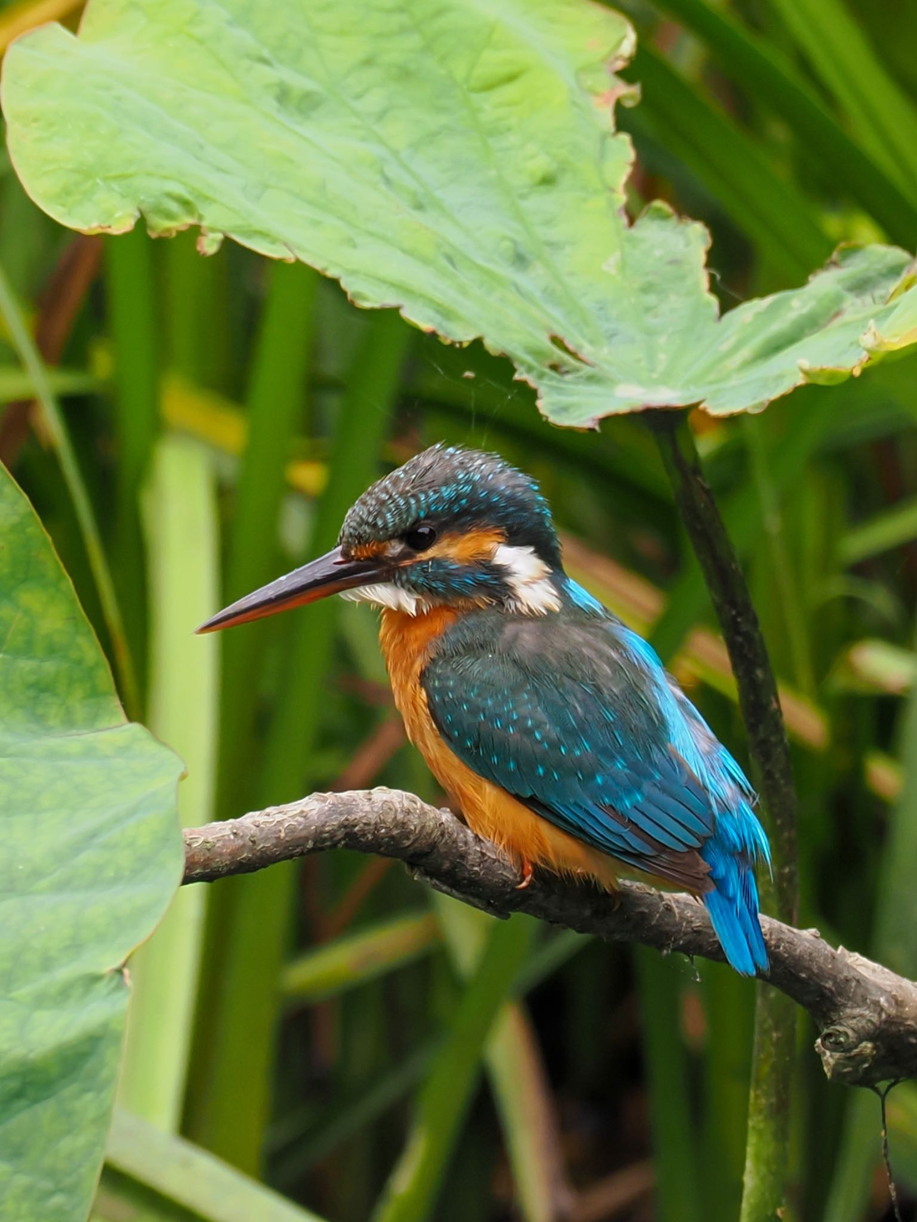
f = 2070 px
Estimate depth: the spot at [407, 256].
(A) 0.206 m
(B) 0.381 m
(B)

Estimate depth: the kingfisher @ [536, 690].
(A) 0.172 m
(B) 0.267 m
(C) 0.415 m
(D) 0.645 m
(C)

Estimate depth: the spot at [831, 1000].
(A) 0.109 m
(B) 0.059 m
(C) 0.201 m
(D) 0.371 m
(D)

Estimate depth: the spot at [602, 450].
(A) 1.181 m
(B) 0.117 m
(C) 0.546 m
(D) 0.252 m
(C)

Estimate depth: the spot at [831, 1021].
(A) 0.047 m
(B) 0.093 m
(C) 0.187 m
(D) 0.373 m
(D)

